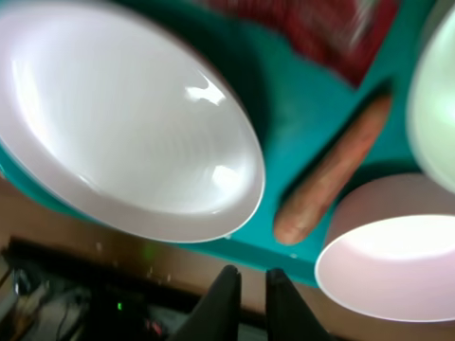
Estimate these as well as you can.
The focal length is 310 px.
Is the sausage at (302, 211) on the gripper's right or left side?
right
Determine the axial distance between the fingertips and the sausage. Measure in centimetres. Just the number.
9.8
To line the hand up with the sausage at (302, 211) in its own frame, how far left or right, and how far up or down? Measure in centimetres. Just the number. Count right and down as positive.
[3.2, 4.0]
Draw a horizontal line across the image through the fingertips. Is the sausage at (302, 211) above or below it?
above
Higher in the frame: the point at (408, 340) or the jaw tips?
the jaw tips
